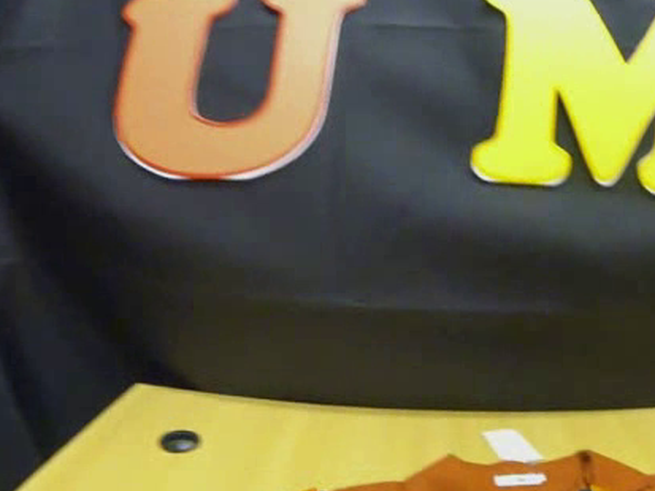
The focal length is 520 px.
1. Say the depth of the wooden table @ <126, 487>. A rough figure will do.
Approx. 18 in
